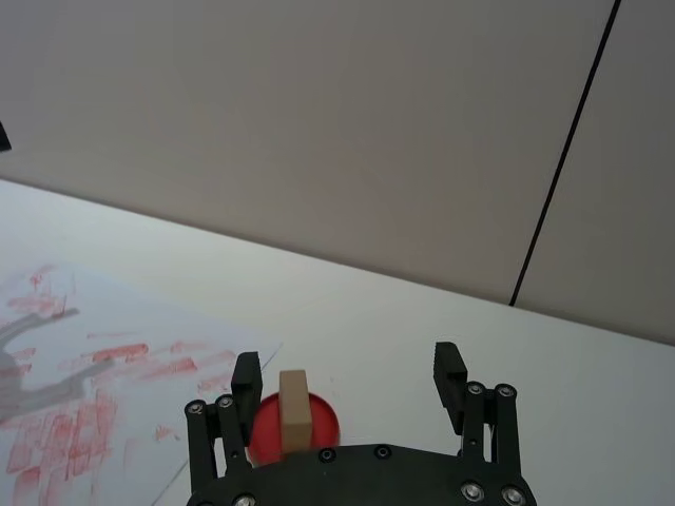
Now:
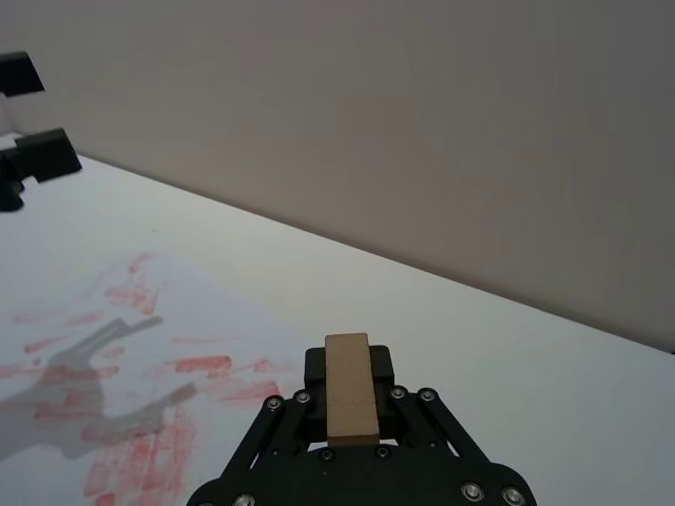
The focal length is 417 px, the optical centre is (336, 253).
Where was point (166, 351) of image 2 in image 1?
[81, 346]
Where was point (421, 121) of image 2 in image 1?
[302, 133]
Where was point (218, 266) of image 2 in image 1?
[128, 270]
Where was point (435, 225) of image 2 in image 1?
[322, 220]
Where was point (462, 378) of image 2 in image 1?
[351, 338]
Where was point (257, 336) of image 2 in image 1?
[171, 325]
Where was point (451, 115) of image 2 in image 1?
[326, 127]
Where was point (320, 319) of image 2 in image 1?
[228, 306]
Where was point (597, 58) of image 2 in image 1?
[422, 82]
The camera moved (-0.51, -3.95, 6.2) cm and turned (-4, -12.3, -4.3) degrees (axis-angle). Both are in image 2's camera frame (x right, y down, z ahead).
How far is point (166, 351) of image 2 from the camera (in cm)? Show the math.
Match in image 1: (81, 346)
Lens distortion: small
Corrected for the turn = (81, 346) rotated by (4, 12.3, 4.3) degrees = (189, 294)
Parallax in y = 294 - 351 = -57 px
Pixels from centre = 294 - 253 = 41 px
Depth = (focal length * move down - pixels from centre * move ahead) / parallax = (417 * (-3.95) - 41 * 6.2) / (-57) = (-1647.15 - 254.2) / (-57) = -1901.35 / (-57) = 33.4 cm
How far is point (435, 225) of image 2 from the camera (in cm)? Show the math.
Match in image 1: (322, 220)
Lens distortion: small
Corrected for the turn = (322, 220) rotated by (4, 12.3, 4.3) degrees = (416, 192)
Parallax in y = 192 - 225 = -33 px
Pixels from centre = 192 - 253 = -61 px
Depth = (focal length * move down - pixels from centre * move ahead) / parallax = (417 * (-3.95) - (-61) * 6.2) / (-33) = (-1647.15 - (-378.2)) / (-33) = -1268.95 / (-33) = 38.5 cm
